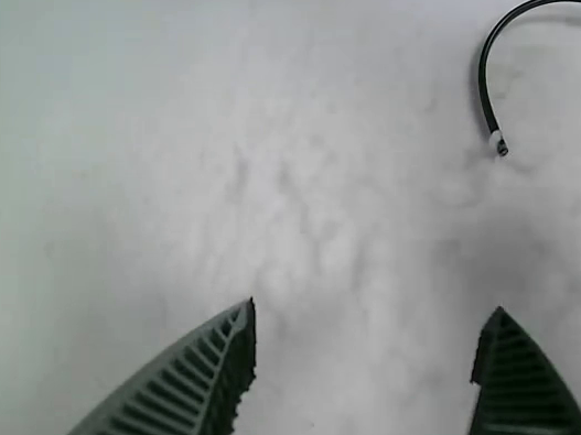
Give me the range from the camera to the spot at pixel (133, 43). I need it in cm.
Approximately 22.9cm.
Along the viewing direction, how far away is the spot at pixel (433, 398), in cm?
Approximately 15.9cm.
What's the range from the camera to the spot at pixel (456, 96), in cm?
Approximately 20.1cm.
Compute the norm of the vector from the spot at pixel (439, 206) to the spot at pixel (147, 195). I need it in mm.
Approximately 112mm.
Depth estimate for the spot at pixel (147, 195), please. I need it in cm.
Approximately 19.9cm.
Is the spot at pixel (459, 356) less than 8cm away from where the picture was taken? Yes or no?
No.
